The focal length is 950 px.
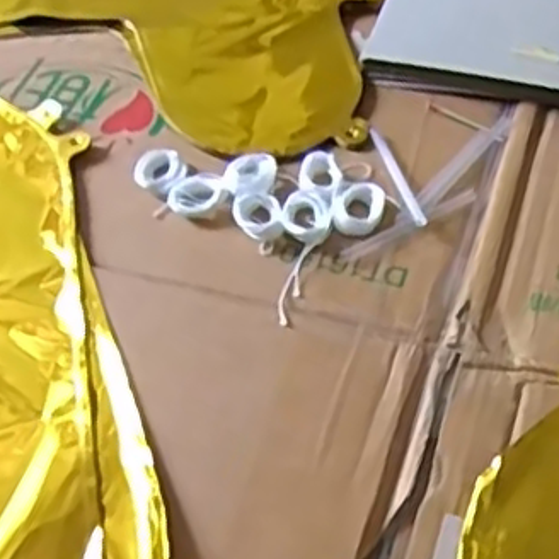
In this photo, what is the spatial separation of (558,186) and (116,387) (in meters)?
0.247

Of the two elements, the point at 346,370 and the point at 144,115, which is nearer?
the point at 346,370

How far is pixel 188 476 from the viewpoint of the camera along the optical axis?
39.5 cm

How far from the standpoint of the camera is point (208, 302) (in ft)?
1.522

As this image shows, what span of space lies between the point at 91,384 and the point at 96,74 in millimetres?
239

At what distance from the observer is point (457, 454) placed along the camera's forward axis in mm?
395

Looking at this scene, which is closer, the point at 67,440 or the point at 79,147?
the point at 67,440

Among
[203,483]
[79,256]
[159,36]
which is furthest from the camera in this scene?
[159,36]

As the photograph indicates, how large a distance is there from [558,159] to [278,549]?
0.266 meters

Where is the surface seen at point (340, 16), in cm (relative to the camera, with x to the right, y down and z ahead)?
(3.7, -16.1, 60.7)

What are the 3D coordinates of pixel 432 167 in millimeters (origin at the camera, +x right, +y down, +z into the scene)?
(81, -58, 513)

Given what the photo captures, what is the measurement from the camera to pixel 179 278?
1.566ft

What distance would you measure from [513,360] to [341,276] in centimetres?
9.5

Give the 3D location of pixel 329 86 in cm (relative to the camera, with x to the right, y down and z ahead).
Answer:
(2.9, -11.0, 56.2)

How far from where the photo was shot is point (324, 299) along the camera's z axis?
0.460 metres

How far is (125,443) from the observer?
0.403 m

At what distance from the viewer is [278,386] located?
1.403ft

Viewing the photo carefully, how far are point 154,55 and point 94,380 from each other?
0.801ft

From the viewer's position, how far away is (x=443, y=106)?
1.794 feet

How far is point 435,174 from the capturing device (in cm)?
50.9

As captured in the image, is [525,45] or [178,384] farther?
[525,45]

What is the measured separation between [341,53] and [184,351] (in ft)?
0.763

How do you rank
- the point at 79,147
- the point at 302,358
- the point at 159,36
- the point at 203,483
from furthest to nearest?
the point at 159,36 > the point at 79,147 > the point at 302,358 > the point at 203,483
